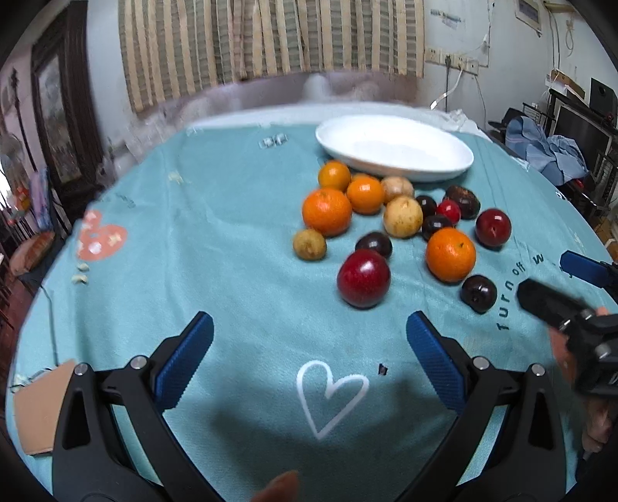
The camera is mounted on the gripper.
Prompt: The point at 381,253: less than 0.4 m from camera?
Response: yes

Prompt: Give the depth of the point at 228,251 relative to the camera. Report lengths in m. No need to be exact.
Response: Maybe 0.21 m.

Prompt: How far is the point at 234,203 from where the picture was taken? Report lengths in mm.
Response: Estimated at 267 mm.

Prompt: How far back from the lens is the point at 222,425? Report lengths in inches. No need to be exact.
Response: About 4 in.

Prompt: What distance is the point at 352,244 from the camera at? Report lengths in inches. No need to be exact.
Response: Its depth is about 8 in.

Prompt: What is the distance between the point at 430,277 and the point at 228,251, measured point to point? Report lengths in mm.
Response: About 177 mm, straight-line.

